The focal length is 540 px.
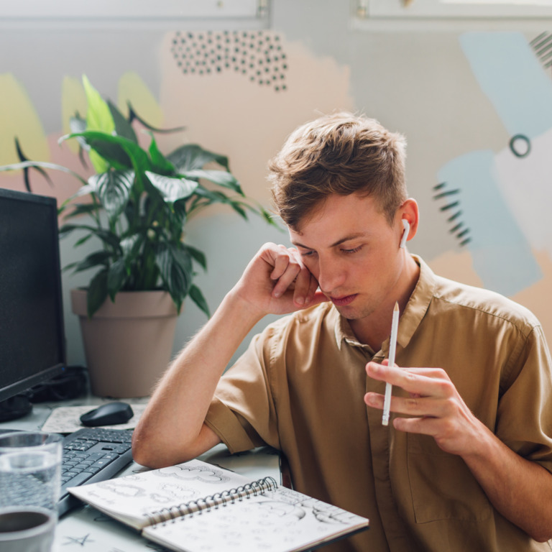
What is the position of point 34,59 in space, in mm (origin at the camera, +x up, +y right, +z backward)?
(720, -804, -1790)

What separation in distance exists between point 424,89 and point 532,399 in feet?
3.90

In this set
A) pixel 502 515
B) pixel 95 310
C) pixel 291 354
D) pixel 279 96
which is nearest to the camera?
pixel 502 515

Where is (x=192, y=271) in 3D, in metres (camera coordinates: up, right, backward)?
(0.01, -0.24, -1.52)

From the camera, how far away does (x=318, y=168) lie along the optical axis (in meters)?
1.00

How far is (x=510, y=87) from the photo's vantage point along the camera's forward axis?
1.77 meters

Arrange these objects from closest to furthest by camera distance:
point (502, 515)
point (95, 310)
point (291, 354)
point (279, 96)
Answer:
1. point (502, 515)
2. point (291, 354)
3. point (95, 310)
4. point (279, 96)

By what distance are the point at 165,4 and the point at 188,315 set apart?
1.03 m

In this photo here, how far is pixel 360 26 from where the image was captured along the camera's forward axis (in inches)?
69.5

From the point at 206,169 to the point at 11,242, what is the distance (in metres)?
0.84

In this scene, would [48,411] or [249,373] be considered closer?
[249,373]

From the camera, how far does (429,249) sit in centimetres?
182

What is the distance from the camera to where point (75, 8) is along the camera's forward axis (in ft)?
5.82

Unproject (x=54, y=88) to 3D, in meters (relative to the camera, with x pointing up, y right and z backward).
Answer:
(0.63, -0.74, -1.80)

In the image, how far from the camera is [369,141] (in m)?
1.04

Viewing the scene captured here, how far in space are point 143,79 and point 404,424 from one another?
1.46 metres

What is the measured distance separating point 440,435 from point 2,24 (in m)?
1.85

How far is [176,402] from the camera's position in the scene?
39.6 inches

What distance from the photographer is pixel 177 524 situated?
0.70m

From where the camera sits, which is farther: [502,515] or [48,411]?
[48,411]

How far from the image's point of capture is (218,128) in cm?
180

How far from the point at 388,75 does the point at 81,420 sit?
1.40 m
